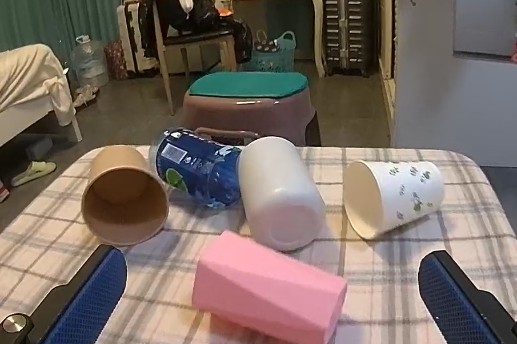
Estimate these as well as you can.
Prompt: To push the brown paper cup at (123, 198) away from the pink faceted cup at (268, 292), should I put my hand on the left or right side of the brown paper cup at (123, 198), as seen from the camera? Answer in JSON.
Response: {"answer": "right"}

Prompt: If a cursor that belongs on the brown paper cup at (123, 198) sat on the pink faceted cup at (268, 292) instead, which way would it be off, right or left? Answer in JSON.
Response: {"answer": "right"}

Prompt: Splitting the image with a vertical line between the blue printed cup at (200, 172) and the plain white cup at (282, 192), is the blue printed cup at (200, 172) in the right or left part? Answer in JSON.
Response: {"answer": "left"}

Prompt: Sorting items by how far they are from the camera, farthest first, does the brown paper cup at (123, 198) come after the pink faceted cup at (268, 292)? Answer in JSON.
Response: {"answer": "no"}

